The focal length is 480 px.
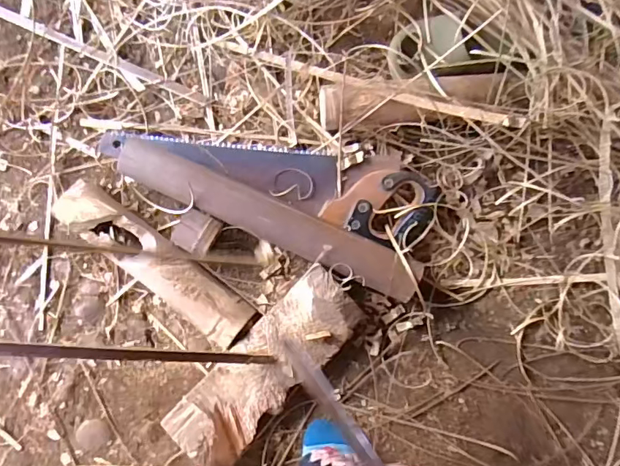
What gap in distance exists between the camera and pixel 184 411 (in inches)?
23.99

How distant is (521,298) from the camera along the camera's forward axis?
710 mm

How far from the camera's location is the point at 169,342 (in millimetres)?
675

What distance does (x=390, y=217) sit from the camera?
0.709m

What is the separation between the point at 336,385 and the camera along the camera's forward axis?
680 millimetres

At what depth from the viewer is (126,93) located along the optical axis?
731 mm

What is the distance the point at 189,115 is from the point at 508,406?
24.67 inches

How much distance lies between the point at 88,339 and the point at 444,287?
20.19 inches

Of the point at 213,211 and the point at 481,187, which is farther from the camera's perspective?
the point at 481,187

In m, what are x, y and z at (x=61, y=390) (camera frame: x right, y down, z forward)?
(-0.346, 0.219, 0.654)

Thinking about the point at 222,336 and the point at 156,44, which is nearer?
the point at 222,336

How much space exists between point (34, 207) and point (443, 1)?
0.697 m

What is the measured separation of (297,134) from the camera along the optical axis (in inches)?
28.81

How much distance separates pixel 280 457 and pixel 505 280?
1.330 ft

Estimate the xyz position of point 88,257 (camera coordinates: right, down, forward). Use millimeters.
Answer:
(-322, 35, 682)

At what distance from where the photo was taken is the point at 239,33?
2.389 feet

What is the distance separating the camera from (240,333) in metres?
0.660

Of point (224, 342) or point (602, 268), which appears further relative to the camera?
point (602, 268)

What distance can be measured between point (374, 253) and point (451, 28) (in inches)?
13.97

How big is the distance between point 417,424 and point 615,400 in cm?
27.5

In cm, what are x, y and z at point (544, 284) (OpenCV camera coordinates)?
(33.8, 7.4, 71.0)
